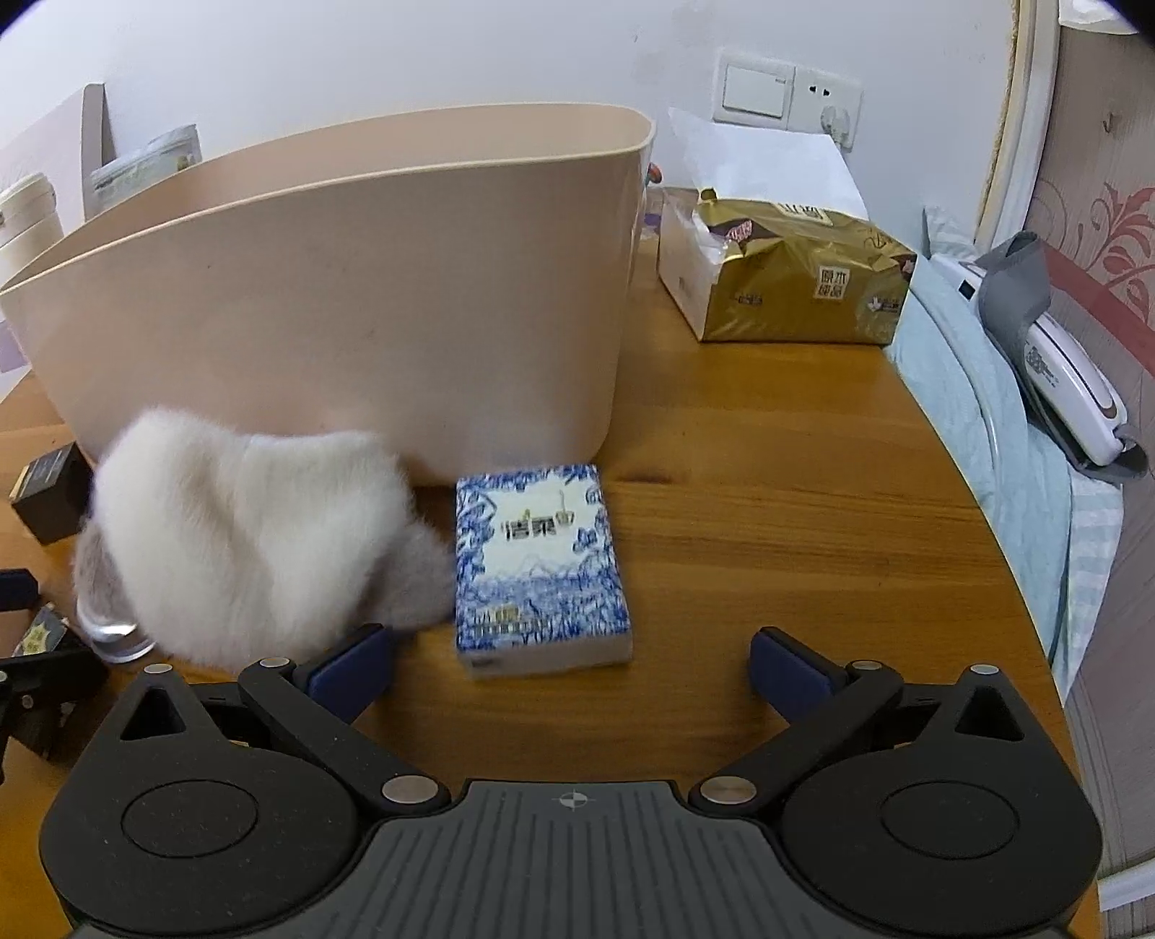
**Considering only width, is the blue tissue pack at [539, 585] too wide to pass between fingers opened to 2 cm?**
Yes.

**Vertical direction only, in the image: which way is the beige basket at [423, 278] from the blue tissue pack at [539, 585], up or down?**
Up.

